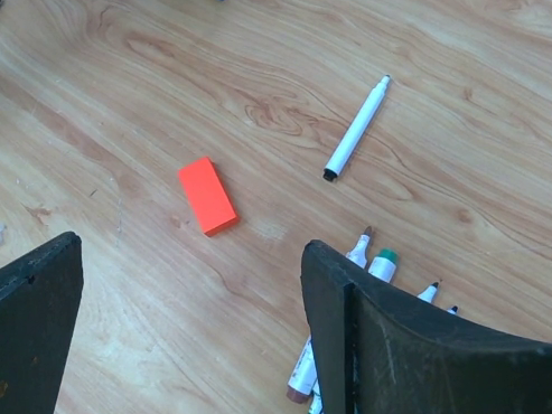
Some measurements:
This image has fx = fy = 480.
Input: How far is the orange-red block at pixel 207,195 from where the picture was taken?
Output: 31.8 cm
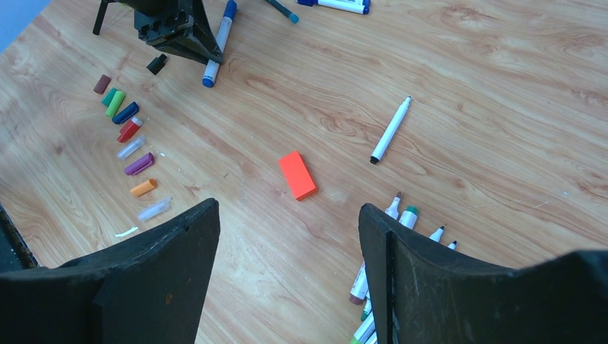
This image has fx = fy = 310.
Input: How far is the point at 495,14 from where the picture was taken?
Output: 34.1 cm
